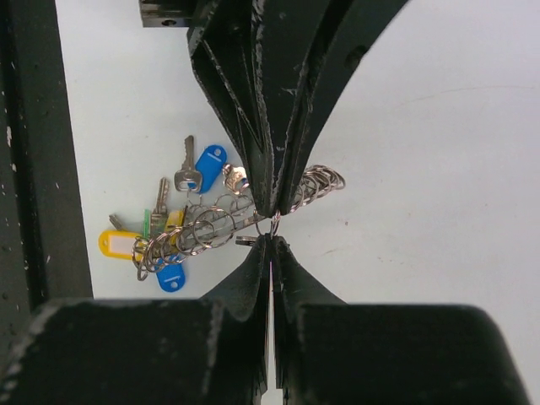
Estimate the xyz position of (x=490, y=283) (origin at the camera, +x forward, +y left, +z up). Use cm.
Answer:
(43.5, -28.9, -10.4)

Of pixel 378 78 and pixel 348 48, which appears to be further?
pixel 378 78

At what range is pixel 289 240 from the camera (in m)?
0.338

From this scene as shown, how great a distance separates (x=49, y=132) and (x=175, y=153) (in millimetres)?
102

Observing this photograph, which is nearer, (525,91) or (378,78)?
(378,78)

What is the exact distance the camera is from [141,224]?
287 mm

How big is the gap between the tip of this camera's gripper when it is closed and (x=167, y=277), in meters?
0.174

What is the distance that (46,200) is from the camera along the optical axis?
26.8 cm

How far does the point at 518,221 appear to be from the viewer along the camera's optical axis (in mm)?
459

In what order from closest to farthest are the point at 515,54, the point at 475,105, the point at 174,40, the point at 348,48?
1. the point at 348,48
2. the point at 174,40
3. the point at 475,105
4. the point at 515,54

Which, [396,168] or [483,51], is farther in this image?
[483,51]

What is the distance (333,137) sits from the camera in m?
0.360

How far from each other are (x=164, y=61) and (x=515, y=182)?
1.574 feet

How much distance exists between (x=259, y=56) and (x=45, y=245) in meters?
0.261

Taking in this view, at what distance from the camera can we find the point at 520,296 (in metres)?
0.453

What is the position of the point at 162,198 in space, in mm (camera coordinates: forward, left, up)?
(293, 99, 5)

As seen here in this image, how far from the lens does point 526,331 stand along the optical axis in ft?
1.489

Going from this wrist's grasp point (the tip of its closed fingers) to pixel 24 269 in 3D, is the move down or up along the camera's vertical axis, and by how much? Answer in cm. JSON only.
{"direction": "down", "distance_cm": 3.4}

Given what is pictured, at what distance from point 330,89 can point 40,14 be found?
0.953 feet

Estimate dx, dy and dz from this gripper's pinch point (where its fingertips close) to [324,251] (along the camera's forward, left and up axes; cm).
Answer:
(20.2, -5.5, -3.2)

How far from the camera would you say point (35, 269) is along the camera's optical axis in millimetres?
262

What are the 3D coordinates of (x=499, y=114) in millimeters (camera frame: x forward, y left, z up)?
(457, -317, 127)

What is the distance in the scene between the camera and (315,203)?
1.146 ft

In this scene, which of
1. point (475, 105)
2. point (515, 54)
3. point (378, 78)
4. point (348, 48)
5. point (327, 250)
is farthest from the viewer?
point (515, 54)

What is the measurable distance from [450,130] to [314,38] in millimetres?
391

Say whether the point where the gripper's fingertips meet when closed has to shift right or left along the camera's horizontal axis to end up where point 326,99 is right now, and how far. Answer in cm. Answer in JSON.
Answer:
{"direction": "right", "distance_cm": 2.1}

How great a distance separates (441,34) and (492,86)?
0.351 ft
